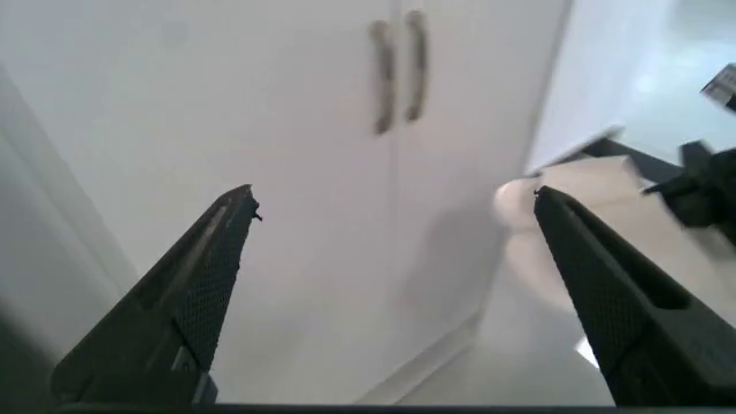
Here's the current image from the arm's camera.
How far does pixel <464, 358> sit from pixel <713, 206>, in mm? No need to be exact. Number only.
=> 614
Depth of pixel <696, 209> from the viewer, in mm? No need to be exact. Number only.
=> 314
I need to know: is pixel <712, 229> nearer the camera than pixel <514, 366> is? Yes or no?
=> yes
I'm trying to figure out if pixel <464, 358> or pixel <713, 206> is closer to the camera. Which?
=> pixel <713, 206>
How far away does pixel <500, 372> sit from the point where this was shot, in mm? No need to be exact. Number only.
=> 804
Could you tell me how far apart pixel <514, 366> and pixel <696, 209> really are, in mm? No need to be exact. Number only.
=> 604
